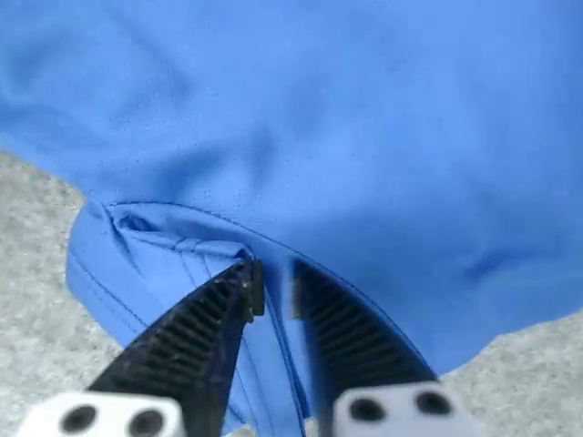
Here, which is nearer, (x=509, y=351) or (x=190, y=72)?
(x=190, y=72)

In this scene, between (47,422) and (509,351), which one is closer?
(47,422)

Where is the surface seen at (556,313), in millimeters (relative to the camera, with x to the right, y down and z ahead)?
(96, 36, 148)

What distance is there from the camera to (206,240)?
0.448ft

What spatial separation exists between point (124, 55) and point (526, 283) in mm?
146

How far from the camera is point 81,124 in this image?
0.406ft

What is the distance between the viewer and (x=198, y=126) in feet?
0.405

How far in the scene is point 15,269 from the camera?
152mm

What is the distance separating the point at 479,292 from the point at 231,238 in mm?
87

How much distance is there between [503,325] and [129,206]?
136 mm

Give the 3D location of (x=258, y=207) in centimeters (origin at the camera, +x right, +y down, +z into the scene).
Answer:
(-0.9, -0.2, 13.3)

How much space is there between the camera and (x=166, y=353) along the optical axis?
9.0 cm

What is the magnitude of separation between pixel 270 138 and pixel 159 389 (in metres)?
0.075

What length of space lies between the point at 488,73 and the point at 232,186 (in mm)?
81

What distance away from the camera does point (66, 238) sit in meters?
0.146

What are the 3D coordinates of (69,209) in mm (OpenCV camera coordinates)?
(-73, -1, 141)

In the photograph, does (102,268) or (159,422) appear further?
(102,268)

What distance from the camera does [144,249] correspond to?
5.39 inches

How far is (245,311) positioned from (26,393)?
0.412 ft

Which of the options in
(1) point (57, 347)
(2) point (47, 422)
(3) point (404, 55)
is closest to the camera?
(2) point (47, 422)

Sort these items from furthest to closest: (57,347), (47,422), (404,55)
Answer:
(57,347), (404,55), (47,422)

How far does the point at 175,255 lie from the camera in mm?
136

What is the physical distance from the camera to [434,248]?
5.46 inches
